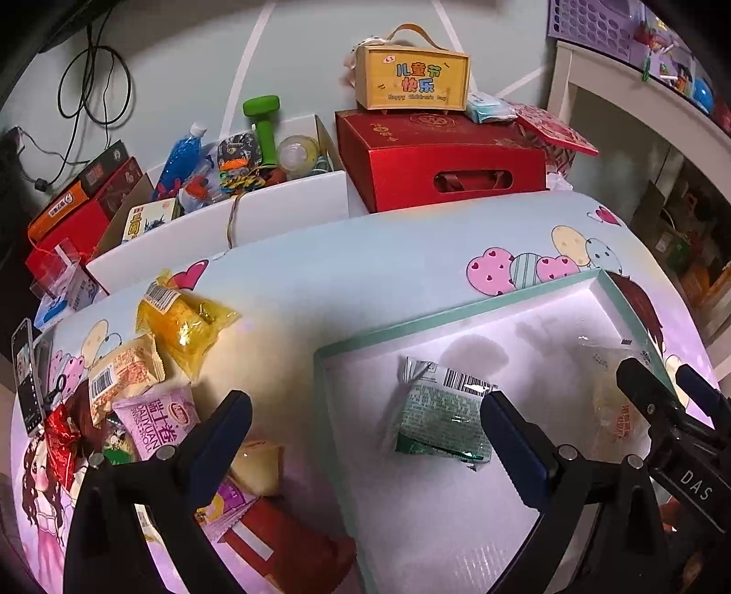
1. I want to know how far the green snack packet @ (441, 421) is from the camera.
15.2 centimeters
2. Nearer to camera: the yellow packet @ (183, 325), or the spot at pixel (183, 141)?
the yellow packet @ (183, 325)
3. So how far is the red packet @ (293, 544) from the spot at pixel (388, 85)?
59.2 centimeters
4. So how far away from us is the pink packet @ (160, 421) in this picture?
12.7 centimeters
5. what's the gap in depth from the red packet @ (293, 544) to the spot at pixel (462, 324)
10.2 centimeters
